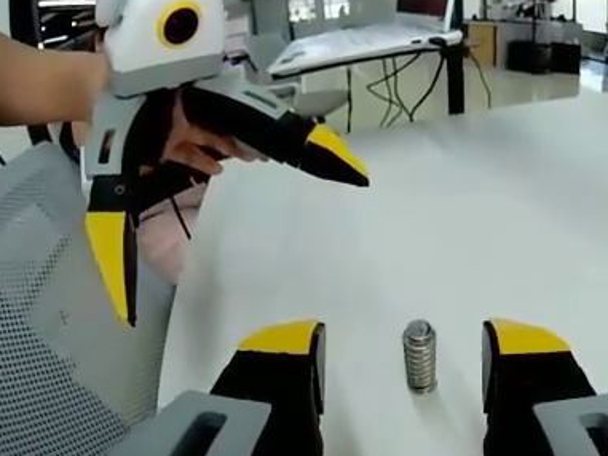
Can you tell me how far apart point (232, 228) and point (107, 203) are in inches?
8.69

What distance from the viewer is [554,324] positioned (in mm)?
171

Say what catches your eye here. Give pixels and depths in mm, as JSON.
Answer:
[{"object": "small upright pin", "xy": [422, 335], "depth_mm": 142}]

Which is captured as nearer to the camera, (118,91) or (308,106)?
(118,91)

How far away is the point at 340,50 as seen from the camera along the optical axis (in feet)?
1.342

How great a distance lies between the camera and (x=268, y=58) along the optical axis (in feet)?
6.366

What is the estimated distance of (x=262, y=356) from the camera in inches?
3.77

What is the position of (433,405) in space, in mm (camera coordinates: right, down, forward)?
(64, 103, 162)

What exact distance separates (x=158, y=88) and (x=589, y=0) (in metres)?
6.138

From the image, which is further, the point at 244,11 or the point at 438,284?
the point at 244,11

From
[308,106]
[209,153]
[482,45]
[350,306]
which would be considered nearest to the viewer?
[350,306]

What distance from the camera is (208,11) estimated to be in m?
0.165

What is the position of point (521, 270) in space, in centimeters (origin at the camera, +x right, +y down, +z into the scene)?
(16.2, 3.8, 21.9)

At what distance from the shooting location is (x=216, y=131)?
0.237 m

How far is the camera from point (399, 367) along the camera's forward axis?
0.189 meters

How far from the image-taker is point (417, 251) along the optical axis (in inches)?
10.69

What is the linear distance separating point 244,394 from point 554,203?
12.95 inches

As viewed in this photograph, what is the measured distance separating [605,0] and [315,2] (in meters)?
4.711
